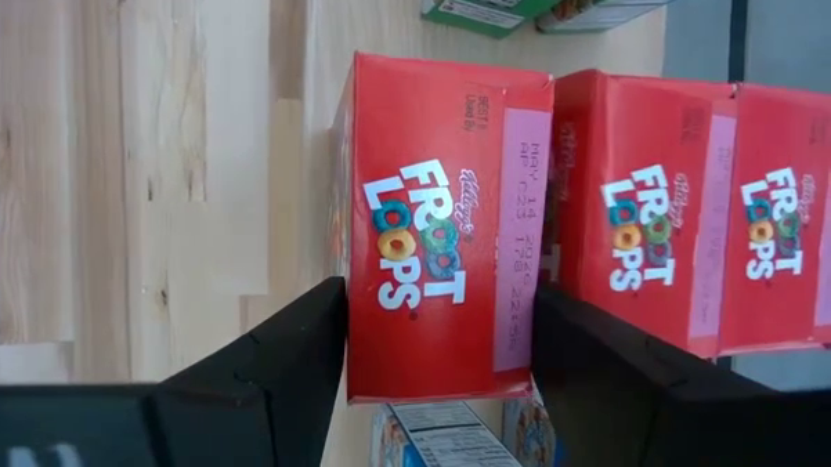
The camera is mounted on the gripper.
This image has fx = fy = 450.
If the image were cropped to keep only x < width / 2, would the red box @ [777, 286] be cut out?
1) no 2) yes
2
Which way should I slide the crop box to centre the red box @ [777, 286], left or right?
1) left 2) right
2
